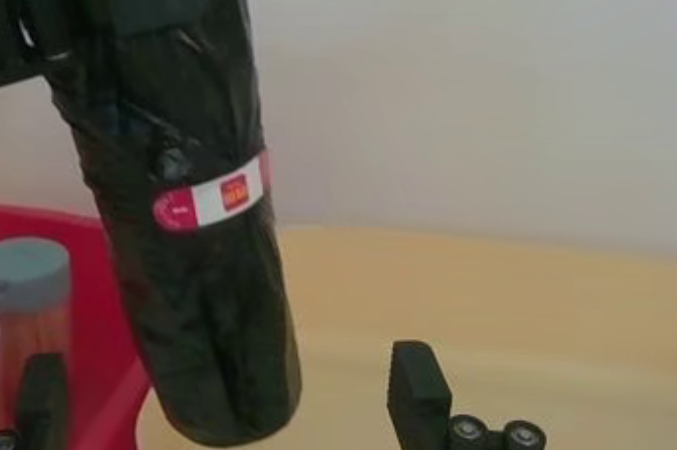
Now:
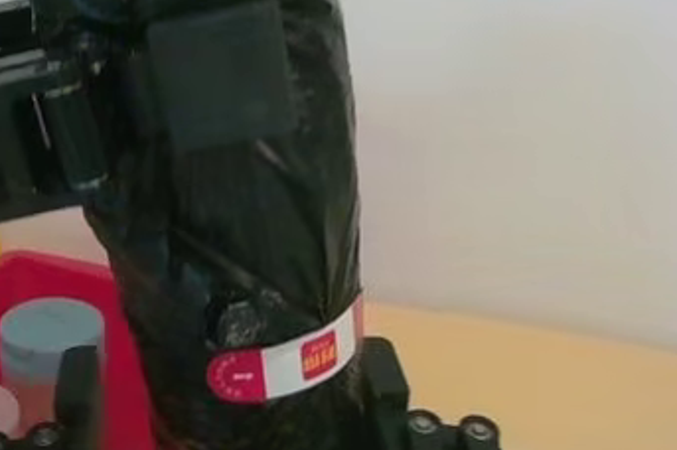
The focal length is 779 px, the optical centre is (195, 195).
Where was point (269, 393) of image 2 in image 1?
[200, 222]
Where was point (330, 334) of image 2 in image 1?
[242, 176]
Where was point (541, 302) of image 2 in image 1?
[460, 216]
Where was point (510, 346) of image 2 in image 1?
[432, 253]
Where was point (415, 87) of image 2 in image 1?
[337, 28]
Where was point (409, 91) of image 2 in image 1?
[332, 32]
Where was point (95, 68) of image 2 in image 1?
out of view
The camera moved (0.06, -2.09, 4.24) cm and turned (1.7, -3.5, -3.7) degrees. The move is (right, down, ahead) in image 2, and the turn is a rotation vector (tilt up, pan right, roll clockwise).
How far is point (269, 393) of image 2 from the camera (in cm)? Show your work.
Match in image 1: (200, 222)
Lens distortion: small
With the camera's turn undone = (200, 222) rotated by (-1.7, 3.5, 3.7) degrees = (245, 247)
Disparity in y = 247 − 393 = -146 px
Pixels from centre = 247 − 195 = 52 px
Depth = (focal length × move down − pixels from centre × move ahead) ÷ disparity = (779 × (-2.09) − 52 × 4.24) ÷ (-146) = (-1628.11 − 220.48) ÷ (-146) = -1848.59 ÷ (-146) = 12.7 cm
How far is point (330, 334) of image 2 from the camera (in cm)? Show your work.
Match in image 1: (242, 176)
Lens distortion: small
With the camera's turn undone = (242, 176) rotated by (-1.7, 3.5, 3.7) degrees = (290, 204)
Disparity in y = 204 − 334 = -130 px
Pixels from centre = 204 − 195 = 9 px
Depth = (focal length × move down − pixels from centre × move ahead) ÷ disparity = (779 × (-2.09) − 9 × 4.24) ÷ (-130) = (-1628.11 − 38.16) ÷ (-130) = -1666.27 ÷ (-130) = 12.8 cm
